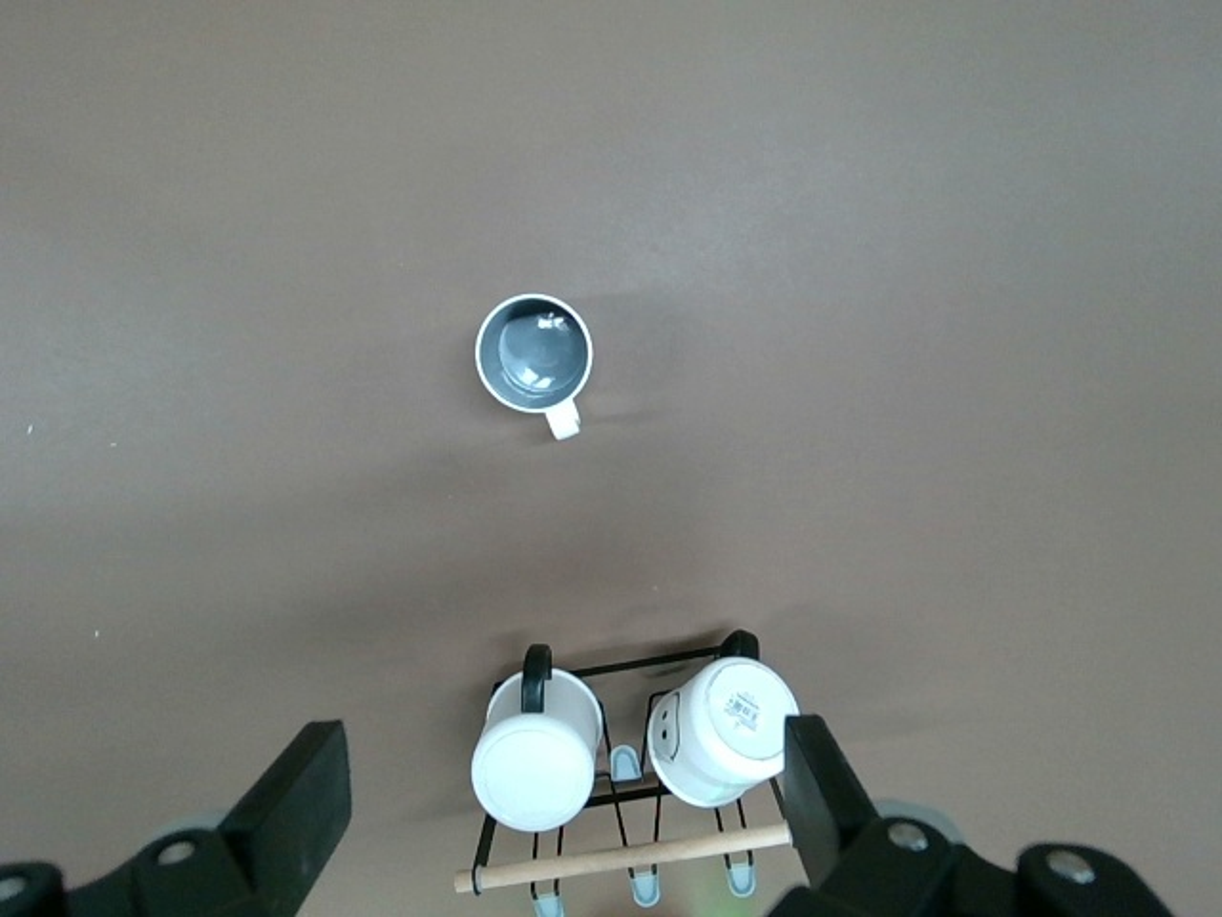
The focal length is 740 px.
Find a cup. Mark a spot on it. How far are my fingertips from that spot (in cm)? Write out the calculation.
Where the fingertips would meet: at (567, 730), depth ≈ 16.4 cm
Cup: at (531, 344), depth ≈ 58.6 cm
Ahead = object depth - fingertip depth = 58.6 - 16.4 = 42.2 cm
Right of the fingertips ≈ -5.6 cm
Down from the fingertips ≈ -15.2 cm
Distance = √(ahead² + right² + down²) = √(42.2² + (-5.6)² + (-15.2)²) = 45.2 cm
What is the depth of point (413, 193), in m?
0.582
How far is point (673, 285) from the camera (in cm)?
59.5
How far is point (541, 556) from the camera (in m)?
0.631
